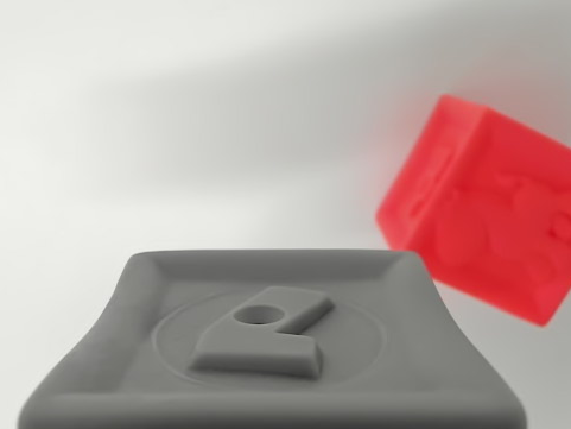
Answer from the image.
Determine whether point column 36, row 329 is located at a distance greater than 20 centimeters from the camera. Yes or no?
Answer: yes
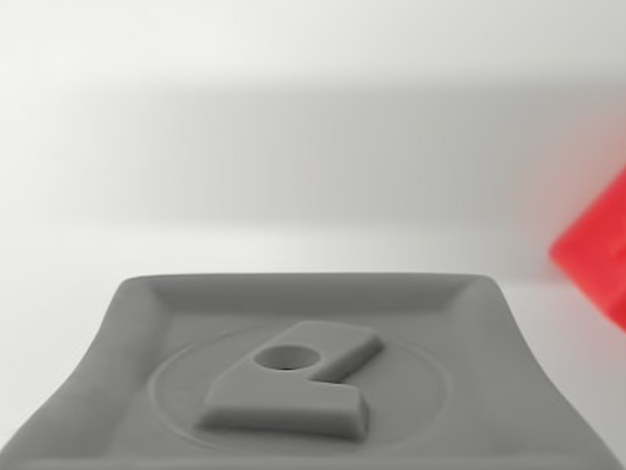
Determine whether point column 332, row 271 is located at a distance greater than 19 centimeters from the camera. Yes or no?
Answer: yes
